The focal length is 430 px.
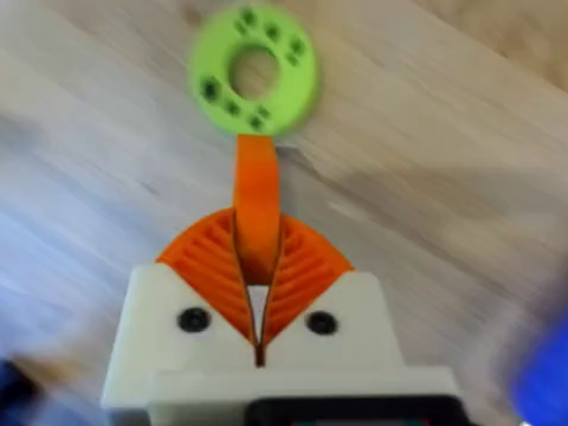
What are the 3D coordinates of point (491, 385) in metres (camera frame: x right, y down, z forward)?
(0.145, 0.121, 0.318)

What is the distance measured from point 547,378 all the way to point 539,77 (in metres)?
0.194

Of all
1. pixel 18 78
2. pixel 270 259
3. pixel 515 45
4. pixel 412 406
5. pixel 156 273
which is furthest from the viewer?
pixel 18 78

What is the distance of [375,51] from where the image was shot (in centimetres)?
30.8

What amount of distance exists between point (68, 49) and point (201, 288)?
10.50 inches

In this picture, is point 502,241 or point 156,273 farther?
point 502,241

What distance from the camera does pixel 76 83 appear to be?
0.327 m

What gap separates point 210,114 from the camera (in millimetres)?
301

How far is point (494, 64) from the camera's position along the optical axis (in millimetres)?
304

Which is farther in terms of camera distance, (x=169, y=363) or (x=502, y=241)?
(x=502, y=241)

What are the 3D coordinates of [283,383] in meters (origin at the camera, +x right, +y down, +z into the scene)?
(0.000, 0.043, 0.110)

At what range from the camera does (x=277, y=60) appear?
0.300 m

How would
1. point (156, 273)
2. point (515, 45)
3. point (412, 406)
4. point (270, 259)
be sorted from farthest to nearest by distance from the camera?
1. point (515, 45)
2. point (270, 259)
3. point (156, 273)
4. point (412, 406)

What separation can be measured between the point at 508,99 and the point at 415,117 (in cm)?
6.1

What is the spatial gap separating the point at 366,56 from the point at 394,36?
2.3 cm

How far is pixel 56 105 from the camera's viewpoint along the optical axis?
0.330 m

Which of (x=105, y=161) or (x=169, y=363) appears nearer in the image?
(x=169, y=363)

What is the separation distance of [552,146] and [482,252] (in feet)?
0.278

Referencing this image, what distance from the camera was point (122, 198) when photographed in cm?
33.4

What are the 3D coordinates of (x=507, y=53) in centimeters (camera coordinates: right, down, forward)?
(15.0, -10.8, 30.3)

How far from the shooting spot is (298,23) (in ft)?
1.017

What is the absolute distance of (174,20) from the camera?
316 mm

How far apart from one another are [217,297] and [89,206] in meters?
0.228
